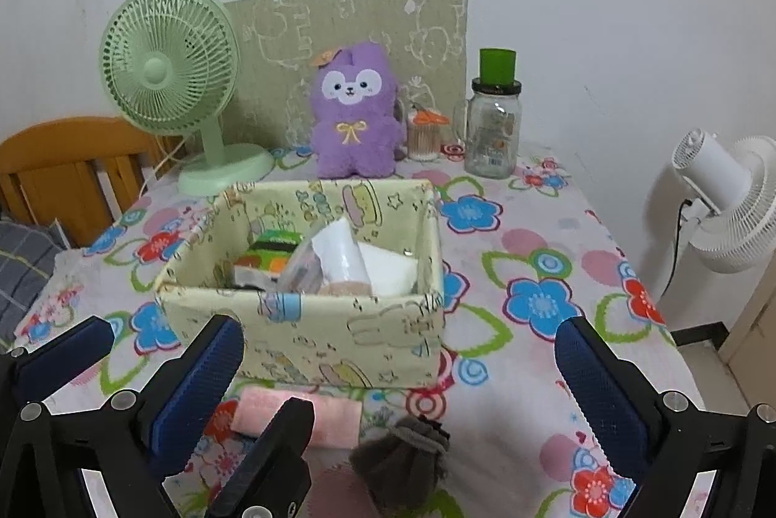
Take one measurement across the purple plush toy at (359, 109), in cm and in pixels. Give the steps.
Actual size ≈ 12.2 cm
Edges: (313, 110), (393, 109)
Size in the image = √((393 − 313)² + (110 − 109)²) = 80 px
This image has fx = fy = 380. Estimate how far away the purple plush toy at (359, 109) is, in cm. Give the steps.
Depth = focal length × actual size / size in the image = 380 × 12.2 / 80 = 58.0 cm
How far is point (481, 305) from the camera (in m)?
0.34
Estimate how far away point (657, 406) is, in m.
0.06
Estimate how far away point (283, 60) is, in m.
0.61
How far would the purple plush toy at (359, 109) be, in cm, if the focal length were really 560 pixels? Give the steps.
Depth = focal length × actual size / size in the image = 560 × 12.2 / 80 = 85.4 cm
